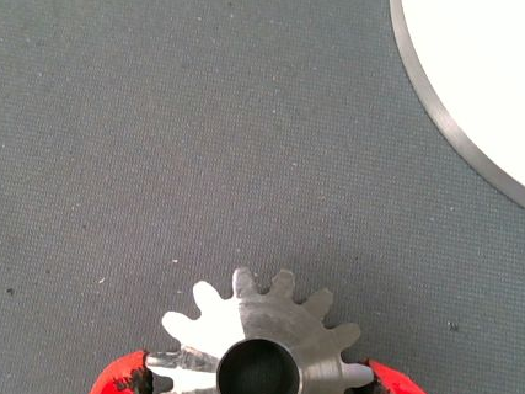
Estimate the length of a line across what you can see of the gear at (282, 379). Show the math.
True size ~ 3.9 cm
Endpoints: (162, 392), (370, 371)
Apparent size = sqrt((370 - 162)**2 + (392 - 371)**2) = 209 px
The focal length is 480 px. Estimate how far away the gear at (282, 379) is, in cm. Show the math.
Distance = focal length * true size / apparent size = 480 * 3.9 / 209 = 9.0 cm
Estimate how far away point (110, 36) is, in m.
0.126
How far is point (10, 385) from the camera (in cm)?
11.2
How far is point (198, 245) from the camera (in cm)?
11.7
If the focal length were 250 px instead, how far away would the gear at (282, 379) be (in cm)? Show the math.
Distance = focal length * true size / apparent size = 250 * 3.9 / 209 = 4.7 cm
